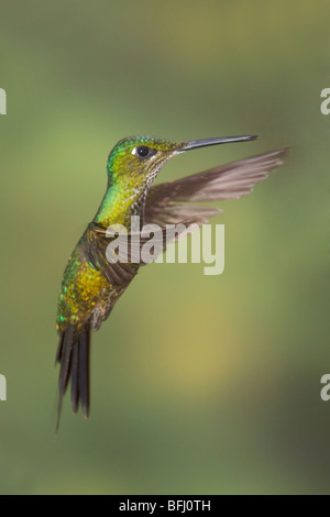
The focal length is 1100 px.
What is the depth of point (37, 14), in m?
0.453
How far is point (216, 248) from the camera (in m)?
0.457
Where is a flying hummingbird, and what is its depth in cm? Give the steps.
Location: (151, 208)
Endpoints: (58, 419), (217, 138)
Span in the image = sqrt((217 - 58)^2 + (419 - 138)^2) = 323 px
True span ≈ 11.7 cm
Depth = focal length * true span / span in the image = 1100 * 11.7 / 323 = 39.8 cm
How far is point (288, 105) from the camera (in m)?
0.457
